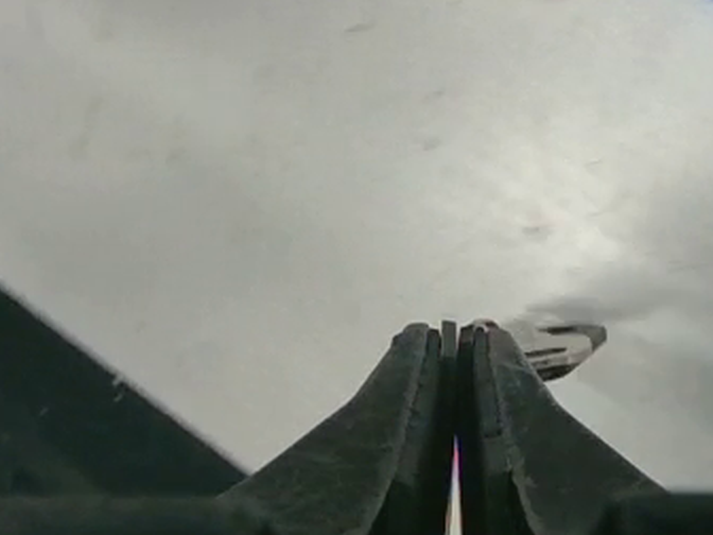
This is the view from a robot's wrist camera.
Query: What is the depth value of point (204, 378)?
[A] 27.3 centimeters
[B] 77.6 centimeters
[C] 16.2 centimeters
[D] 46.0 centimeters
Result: A
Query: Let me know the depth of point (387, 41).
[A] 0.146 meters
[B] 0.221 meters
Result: B
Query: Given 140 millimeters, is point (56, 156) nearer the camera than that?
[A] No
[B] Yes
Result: A
